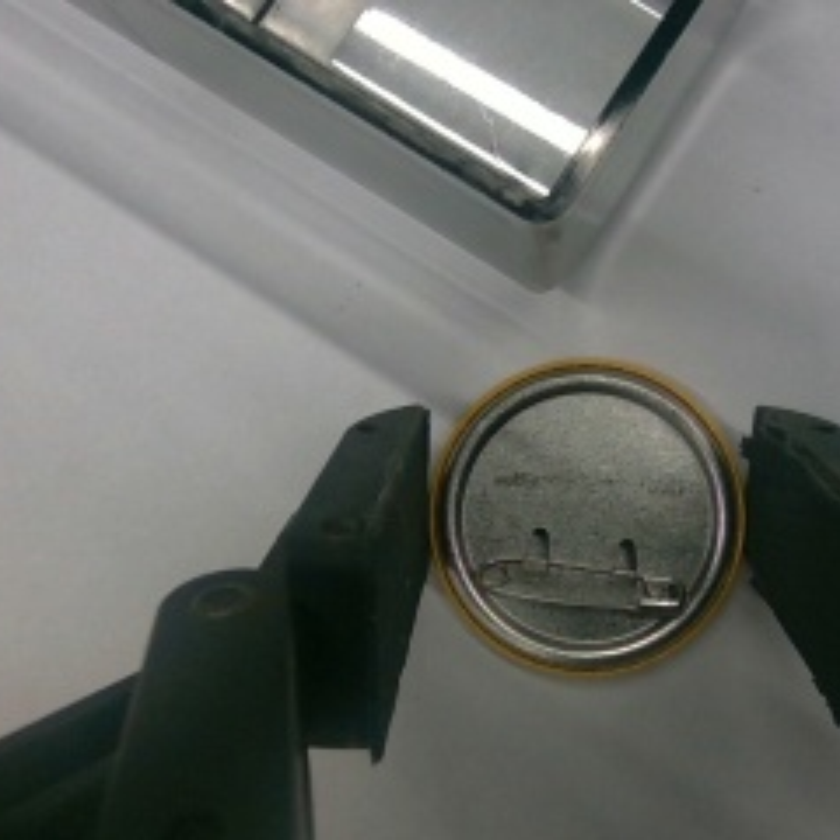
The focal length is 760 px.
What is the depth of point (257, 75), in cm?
7.6
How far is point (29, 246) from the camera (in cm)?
11.4
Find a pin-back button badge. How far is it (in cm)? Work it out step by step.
Location: (586, 516)
Edges: (435, 519), (743, 519)
Span in pixels = 743 - 435 = 308 px
Real span: about 3.7 cm
Depth = focal length * real span / span in pixels = 760 * 3.7 / 308 = 9.1 cm
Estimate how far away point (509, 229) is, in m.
0.072
